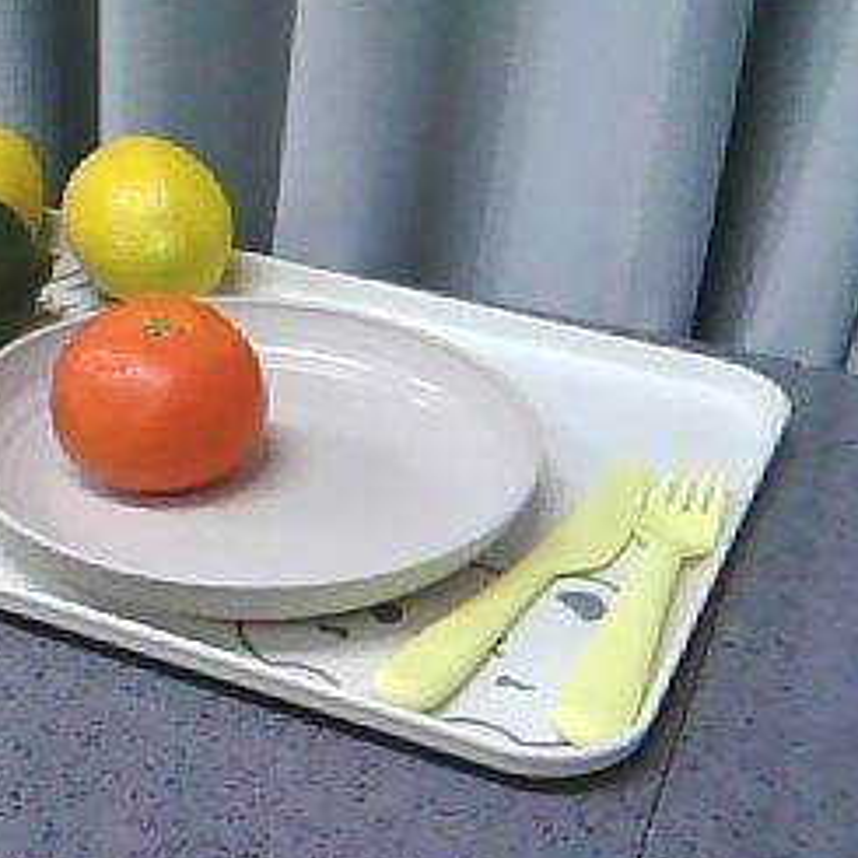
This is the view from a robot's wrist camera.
sensor-to-plate @ (397, 460) distance: 61.2 centimeters
distance from camera to the orange @ (155, 386): 54.8 centimeters
the orange @ (155, 386) grasp width: 6.9 centimeters
